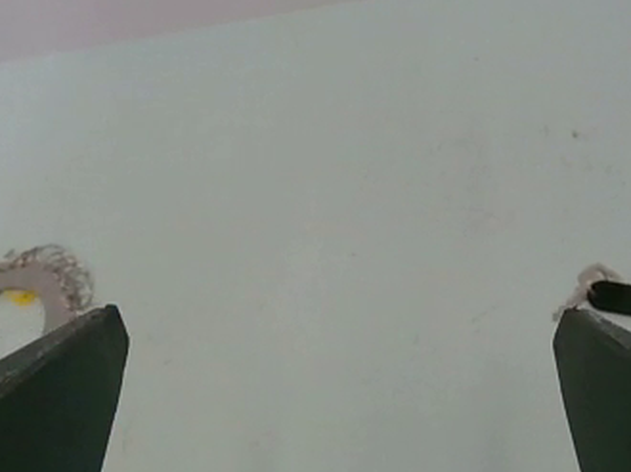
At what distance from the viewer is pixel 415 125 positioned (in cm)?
63.4

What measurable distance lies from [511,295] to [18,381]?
437 mm

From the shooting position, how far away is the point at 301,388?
50.1cm

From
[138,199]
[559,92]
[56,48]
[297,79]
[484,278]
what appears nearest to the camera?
[484,278]

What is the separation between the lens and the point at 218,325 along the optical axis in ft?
1.810

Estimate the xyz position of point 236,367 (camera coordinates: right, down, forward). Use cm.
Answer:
(-5.5, 9.2, 52.4)

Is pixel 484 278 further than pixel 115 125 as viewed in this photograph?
No

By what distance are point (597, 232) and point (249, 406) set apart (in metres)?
0.270

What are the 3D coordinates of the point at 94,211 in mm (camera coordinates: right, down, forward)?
(-193, -22, 664)

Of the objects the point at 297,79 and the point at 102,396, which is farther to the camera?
the point at 297,79

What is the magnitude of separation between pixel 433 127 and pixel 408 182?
64mm

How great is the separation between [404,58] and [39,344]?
0.611 metres

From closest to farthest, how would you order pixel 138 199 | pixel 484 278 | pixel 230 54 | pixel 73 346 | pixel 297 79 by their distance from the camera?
pixel 73 346 → pixel 484 278 → pixel 138 199 → pixel 297 79 → pixel 230 54

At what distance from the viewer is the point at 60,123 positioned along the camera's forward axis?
761 millimetres

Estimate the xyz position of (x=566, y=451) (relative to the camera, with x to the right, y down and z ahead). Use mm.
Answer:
(146, 126, 428)

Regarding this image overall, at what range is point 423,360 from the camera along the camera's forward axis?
1.611 ft

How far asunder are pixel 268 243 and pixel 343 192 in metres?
0.074

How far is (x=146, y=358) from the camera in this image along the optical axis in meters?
0.550

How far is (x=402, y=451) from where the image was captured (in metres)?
0.455

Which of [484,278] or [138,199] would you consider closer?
[484,278]

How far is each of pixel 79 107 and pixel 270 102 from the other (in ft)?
0.688

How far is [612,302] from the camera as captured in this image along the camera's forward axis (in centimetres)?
47.6

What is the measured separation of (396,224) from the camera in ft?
1.871
